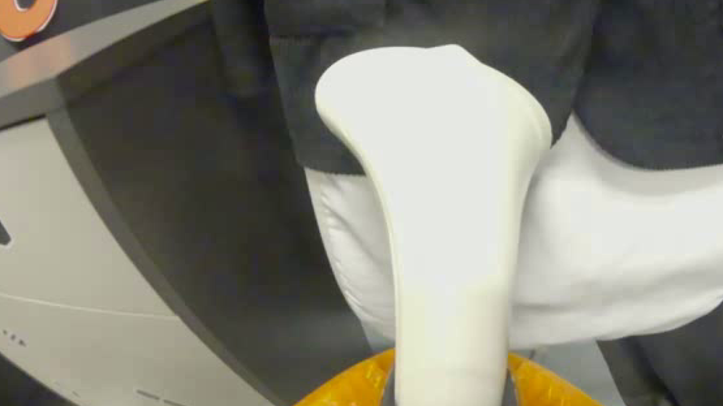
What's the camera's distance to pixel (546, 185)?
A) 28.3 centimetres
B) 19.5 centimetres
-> B)
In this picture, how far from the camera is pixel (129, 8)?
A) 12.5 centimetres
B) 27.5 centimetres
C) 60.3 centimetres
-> C)
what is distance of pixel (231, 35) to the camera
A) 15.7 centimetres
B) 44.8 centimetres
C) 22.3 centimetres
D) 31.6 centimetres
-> C)
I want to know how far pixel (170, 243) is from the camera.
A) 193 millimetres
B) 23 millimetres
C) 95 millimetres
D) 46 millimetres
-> A)
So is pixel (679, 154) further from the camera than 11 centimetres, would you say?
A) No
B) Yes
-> B)
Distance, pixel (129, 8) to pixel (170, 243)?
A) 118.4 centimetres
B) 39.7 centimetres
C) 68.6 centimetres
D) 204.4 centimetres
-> C)
